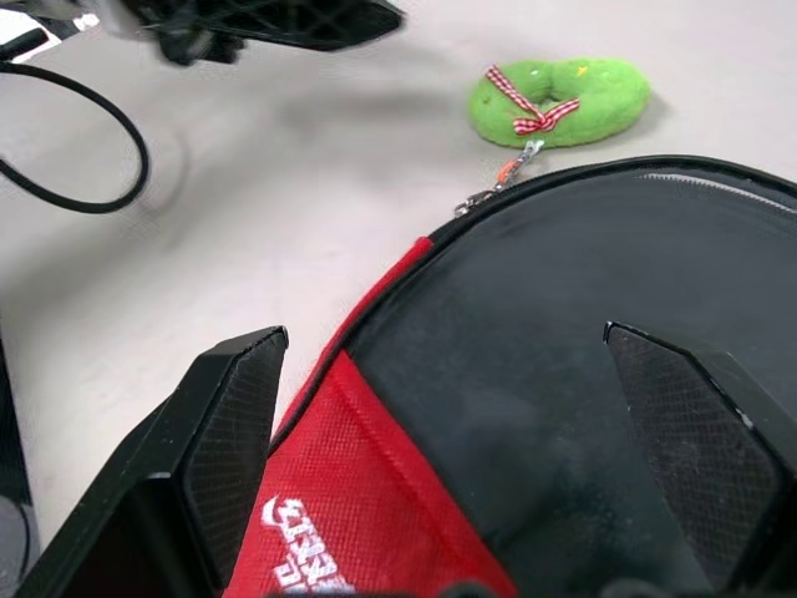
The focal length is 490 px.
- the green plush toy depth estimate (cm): 23.1
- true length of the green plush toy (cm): 8.2
